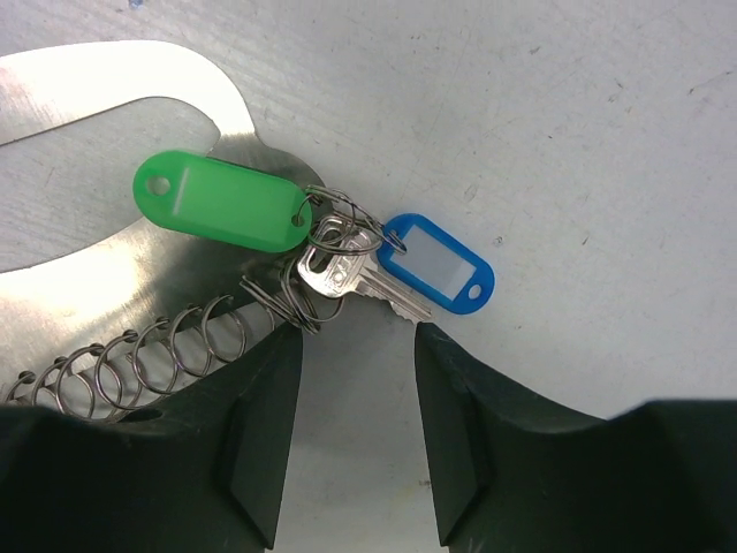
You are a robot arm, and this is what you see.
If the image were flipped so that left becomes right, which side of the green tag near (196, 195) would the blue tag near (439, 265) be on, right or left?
left

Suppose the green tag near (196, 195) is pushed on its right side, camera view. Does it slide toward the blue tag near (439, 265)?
no

